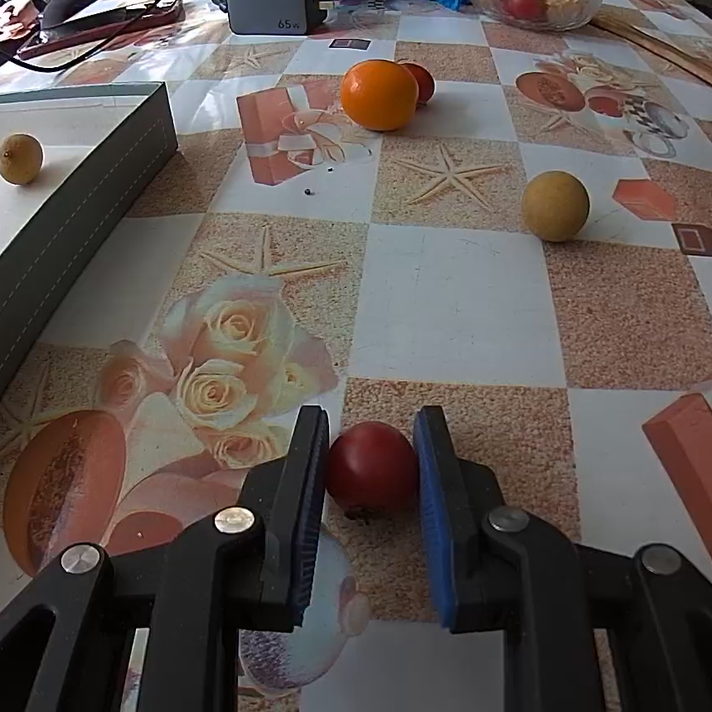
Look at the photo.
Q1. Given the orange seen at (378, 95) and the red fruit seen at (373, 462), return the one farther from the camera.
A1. orange

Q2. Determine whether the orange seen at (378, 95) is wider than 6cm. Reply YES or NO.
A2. NO.

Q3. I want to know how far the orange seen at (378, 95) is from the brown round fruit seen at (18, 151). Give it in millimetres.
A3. 172

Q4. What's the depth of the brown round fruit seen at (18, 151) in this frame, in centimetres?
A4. 19.3

